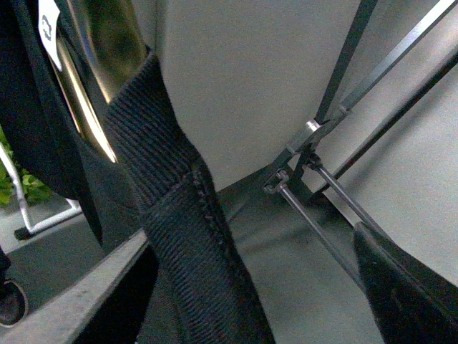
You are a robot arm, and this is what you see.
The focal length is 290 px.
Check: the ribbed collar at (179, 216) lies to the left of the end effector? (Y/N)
Y

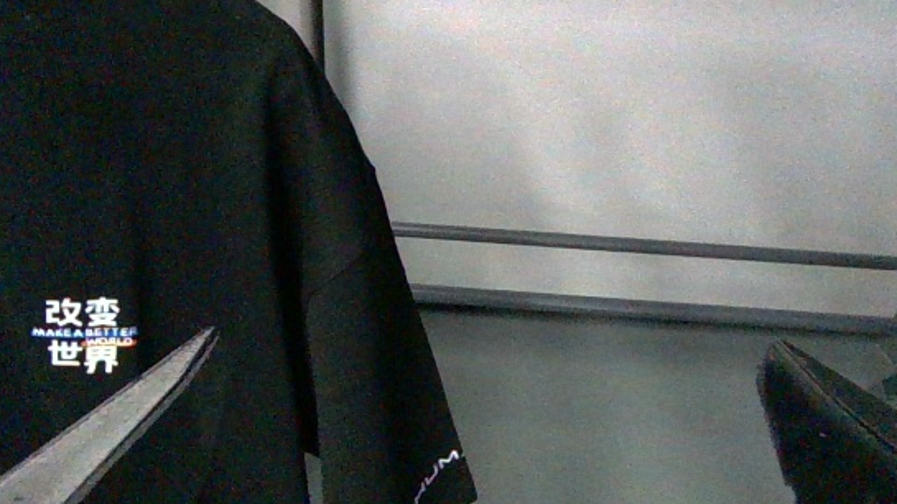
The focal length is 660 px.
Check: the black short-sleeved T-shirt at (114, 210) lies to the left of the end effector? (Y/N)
Y

